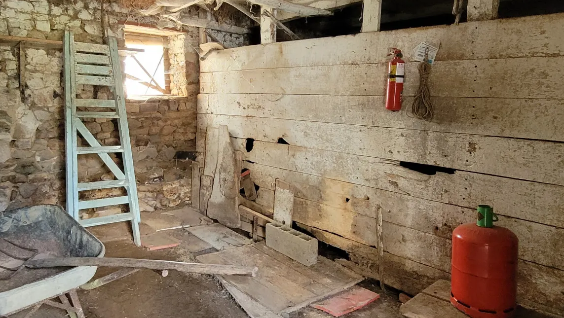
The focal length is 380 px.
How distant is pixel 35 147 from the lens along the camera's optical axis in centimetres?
387

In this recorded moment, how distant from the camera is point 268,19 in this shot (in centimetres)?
400

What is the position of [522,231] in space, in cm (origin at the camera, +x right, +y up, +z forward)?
(150, -45, 251)

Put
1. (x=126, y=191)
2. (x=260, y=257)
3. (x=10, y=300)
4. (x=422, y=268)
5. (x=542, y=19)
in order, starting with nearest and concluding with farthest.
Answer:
1. (x=10, y=300)
2. (x=542, y=19)
3. (x=422, y=268)
4. (x=260, y=257)
5. (x=126, y=191)

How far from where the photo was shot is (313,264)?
11.9 feet

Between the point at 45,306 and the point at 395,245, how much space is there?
276 centimetres

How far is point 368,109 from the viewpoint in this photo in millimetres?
3219

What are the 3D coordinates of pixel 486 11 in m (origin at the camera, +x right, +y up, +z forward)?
(1.33, 0.98, 2.56)

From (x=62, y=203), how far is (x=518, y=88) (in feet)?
14.5

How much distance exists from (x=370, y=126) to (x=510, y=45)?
112cm

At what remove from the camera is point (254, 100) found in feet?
13.9

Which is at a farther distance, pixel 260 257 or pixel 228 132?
pixel 228 132

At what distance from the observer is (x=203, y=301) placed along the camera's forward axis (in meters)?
3.00

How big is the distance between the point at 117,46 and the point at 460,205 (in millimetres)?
3889

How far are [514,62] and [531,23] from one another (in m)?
0.24

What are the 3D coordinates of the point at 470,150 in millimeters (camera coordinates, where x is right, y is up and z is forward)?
(1270, 64, 2687)

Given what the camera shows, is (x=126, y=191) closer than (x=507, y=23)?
No

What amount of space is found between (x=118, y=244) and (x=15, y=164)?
4.42 feet

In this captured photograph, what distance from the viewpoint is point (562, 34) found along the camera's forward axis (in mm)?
2271

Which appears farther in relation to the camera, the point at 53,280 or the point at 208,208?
the point at 208,208

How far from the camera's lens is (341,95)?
340cm

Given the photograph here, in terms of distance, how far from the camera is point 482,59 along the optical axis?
2.57 meters

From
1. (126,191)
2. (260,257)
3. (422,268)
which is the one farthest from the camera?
(126,191)
